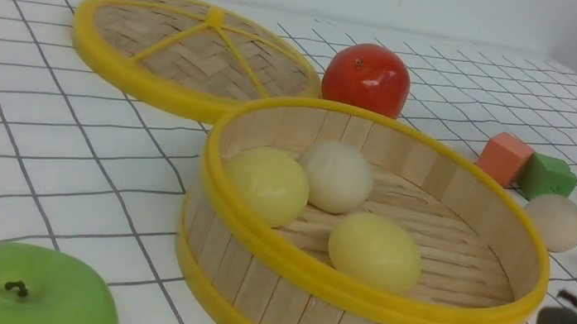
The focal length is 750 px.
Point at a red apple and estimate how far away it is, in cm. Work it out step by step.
Pixel: (367, 77)
Edges: (329, 65), (409, 88)
Size in the image = √((409 − 329)² + (88 − 65)²) = 83 px
Physical size ≈ 7.3 cm
Distance = focal length × physical size / size in the image = 750 × 7.3 / 83 = 66.0 cm
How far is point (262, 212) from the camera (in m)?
0.418
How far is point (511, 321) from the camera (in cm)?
39.0
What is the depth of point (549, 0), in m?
1.098
